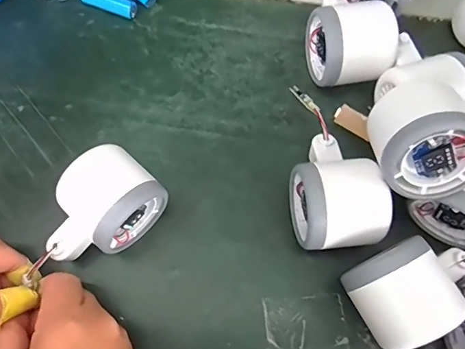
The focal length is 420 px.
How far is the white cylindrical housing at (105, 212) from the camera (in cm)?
27.9
